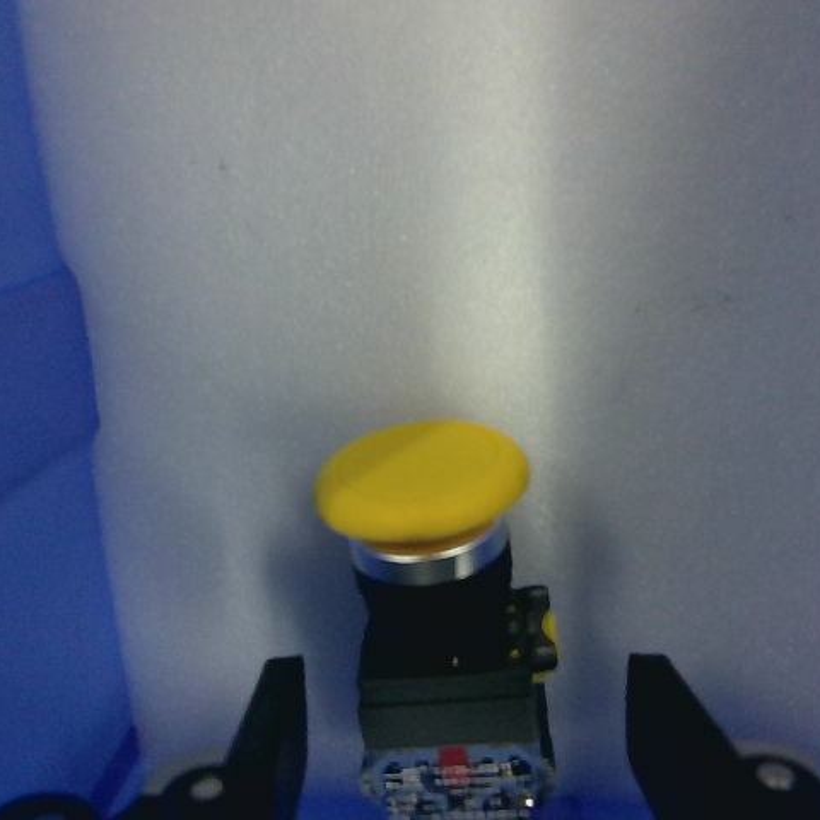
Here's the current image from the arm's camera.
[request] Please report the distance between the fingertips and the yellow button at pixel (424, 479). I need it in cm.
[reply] 4.5 cm
